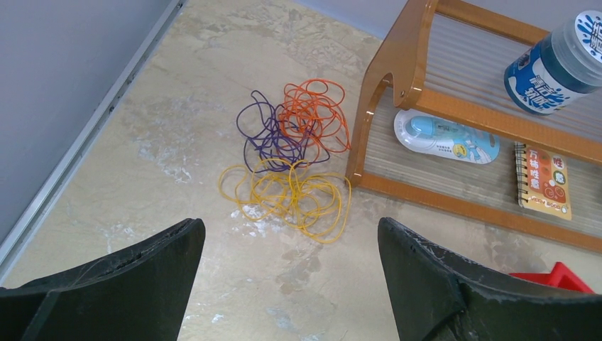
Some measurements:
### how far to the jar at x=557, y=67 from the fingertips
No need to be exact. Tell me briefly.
About 271 mm.

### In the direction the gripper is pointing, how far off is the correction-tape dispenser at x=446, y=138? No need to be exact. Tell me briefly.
Around 245 mm to go.

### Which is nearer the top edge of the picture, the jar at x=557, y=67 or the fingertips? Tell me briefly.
The jar at x=557, y=67 is closer to the top edge than the fingertips.

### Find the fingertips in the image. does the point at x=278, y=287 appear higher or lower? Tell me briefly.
The point at x=278, y=287 is lower in the image.

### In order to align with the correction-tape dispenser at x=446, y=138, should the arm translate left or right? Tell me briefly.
right

